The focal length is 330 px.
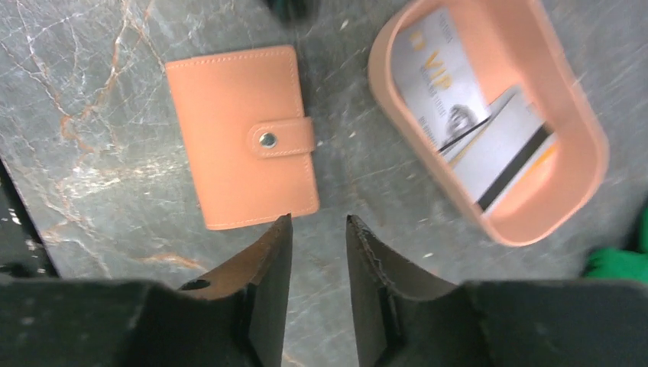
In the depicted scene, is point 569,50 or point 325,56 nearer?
point 325,56

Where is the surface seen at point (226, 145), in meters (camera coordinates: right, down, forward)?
(-0.057, -0.023, 0.196)

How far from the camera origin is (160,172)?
0.713 feet

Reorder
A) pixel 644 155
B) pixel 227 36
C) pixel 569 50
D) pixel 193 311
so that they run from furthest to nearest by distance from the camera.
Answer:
pixel 644 155, pixel 569 50, pixel 227 36, pixel 193 311

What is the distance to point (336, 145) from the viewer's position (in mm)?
236

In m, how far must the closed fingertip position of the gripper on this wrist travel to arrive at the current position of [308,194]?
0.07

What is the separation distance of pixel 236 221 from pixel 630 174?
346mm

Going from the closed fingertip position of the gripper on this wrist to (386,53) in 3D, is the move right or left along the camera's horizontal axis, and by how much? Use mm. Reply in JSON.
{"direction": "right", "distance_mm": 37}

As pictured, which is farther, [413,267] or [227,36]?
[227,36]

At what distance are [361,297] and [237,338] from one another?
1.56 inches

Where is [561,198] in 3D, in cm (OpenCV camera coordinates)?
(18.4, 1.1, 25.2)

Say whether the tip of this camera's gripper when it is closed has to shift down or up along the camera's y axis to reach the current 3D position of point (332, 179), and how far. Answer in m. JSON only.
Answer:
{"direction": "up", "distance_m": 0.021}

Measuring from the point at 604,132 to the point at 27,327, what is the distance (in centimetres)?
36.9

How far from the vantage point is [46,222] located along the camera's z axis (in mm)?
212

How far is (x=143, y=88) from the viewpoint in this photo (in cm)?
20.2

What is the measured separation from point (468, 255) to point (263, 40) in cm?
23.7

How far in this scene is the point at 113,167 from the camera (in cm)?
21.1

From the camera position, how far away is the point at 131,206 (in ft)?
0.72

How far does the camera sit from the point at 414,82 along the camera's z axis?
0.23 meters

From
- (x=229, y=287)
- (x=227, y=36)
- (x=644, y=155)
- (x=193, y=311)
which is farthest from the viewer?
(x=644, y=155)

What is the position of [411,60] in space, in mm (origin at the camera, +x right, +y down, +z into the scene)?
(60, -84, 222)

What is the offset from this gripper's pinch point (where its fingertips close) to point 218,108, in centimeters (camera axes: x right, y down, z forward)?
(-5.8, -6.0, 4.1)

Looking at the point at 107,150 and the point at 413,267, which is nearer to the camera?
the point at 413,267

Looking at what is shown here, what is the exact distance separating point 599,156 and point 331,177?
19.3 cm

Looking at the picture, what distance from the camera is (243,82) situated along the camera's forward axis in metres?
0.19

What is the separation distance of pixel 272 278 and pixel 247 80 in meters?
0.14

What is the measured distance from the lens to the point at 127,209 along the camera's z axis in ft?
0.72
